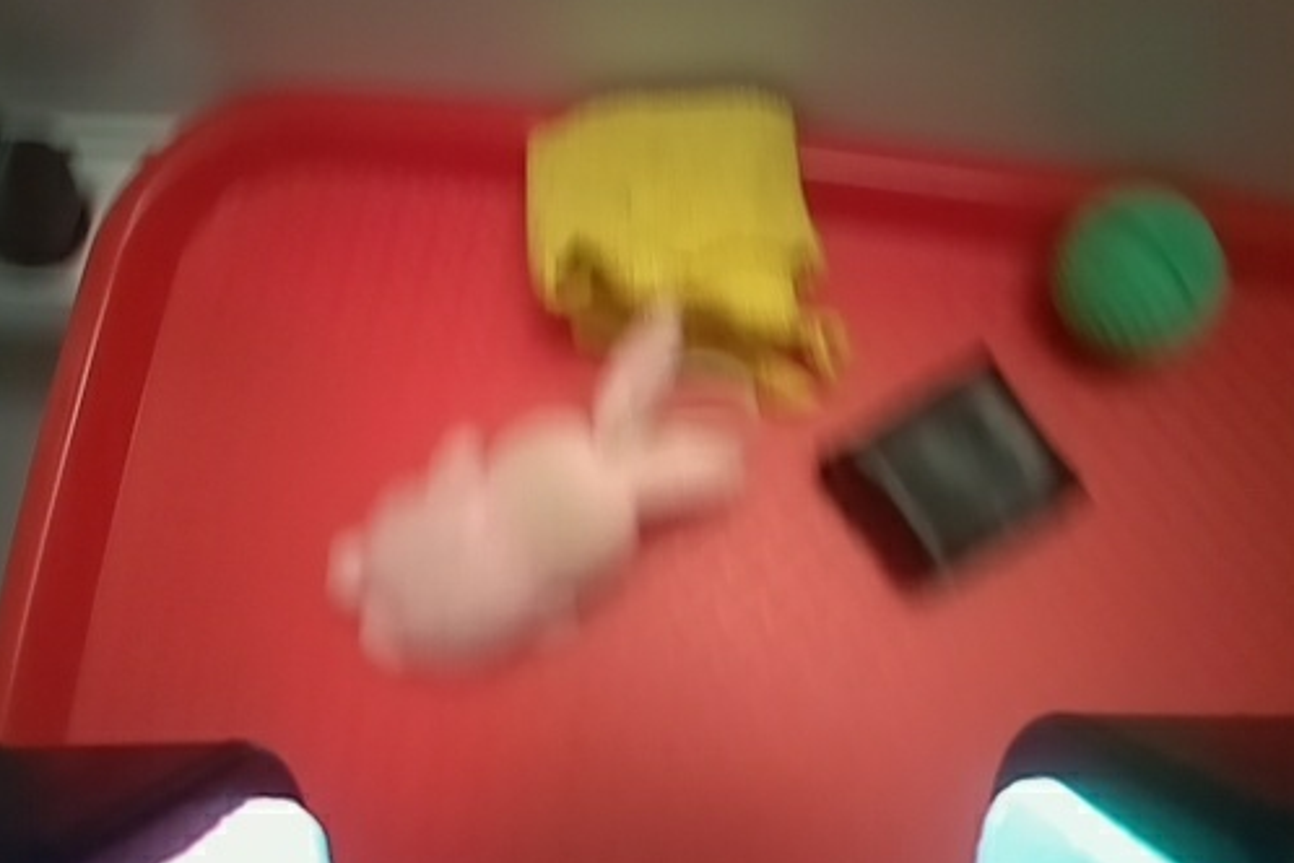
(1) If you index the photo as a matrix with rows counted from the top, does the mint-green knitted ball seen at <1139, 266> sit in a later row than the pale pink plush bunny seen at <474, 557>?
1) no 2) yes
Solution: 1) no
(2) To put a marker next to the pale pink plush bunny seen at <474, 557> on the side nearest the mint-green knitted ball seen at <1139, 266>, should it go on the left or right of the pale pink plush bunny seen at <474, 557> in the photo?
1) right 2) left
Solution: 1) right
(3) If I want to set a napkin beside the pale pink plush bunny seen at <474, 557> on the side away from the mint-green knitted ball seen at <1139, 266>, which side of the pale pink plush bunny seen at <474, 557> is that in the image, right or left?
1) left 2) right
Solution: 1) left
